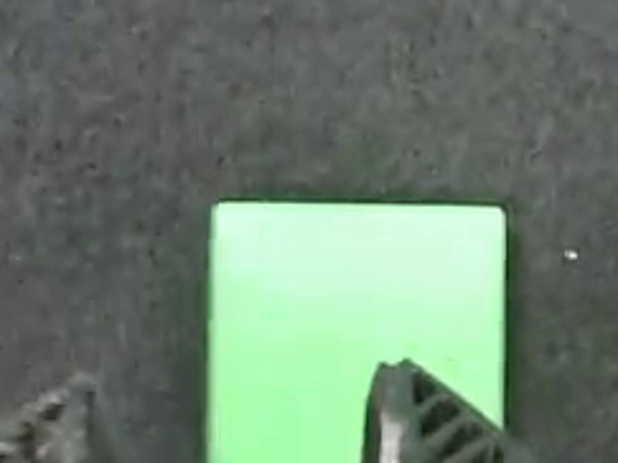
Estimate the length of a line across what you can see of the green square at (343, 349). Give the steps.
Actual span ≈ 3.7 cm
Endpoints: (207, 349), (507, 349)
Span in pixels = 507 − 207 = 300 px
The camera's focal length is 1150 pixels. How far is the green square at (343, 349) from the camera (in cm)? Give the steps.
Distance = focal length × actual span / span in pixels = 1150 × 3.7 / 300 = 14.2 cm
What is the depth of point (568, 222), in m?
0.148
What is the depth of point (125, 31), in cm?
14.9
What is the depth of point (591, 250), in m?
0.148
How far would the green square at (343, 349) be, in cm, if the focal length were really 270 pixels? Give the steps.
Distance = focal length × actual span / span in pixels = 270 × 3.7 / 300 = 3.3 cm
